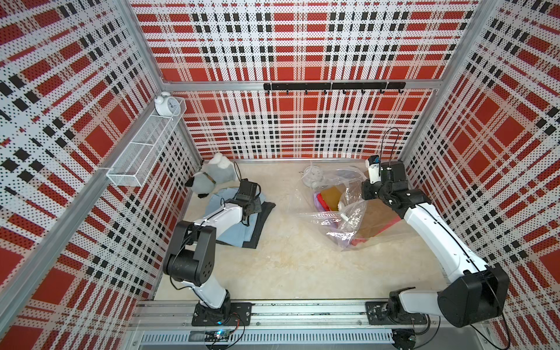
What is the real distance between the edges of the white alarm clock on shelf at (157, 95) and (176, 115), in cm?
9.1
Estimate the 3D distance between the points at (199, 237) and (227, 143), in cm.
80.7
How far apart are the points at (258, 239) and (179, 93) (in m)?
0.74
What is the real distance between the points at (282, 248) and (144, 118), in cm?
73.5
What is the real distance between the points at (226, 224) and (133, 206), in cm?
41.7
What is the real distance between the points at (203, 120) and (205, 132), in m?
0.08
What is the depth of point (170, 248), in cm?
47.8
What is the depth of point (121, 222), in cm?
70.8
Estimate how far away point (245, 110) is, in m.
1.04
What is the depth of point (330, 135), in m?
1.18
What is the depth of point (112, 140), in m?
0.68
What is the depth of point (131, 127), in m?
0.75
